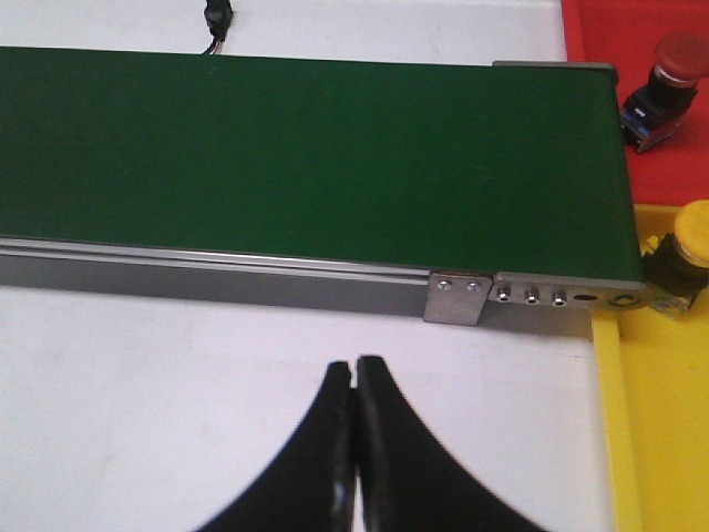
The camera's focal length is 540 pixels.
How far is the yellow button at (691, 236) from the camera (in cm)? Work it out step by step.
True span ≈ 3.2 cm
Edge pixels: (691, 203), (691, 262)
Span in the image = 262 - 203 = 59 px
Depth = focal length × true span / span in the image = 540 × 3.2 / 59 = 29.3 cm
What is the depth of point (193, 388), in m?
0.338
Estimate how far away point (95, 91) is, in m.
0.361
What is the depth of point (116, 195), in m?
0.321
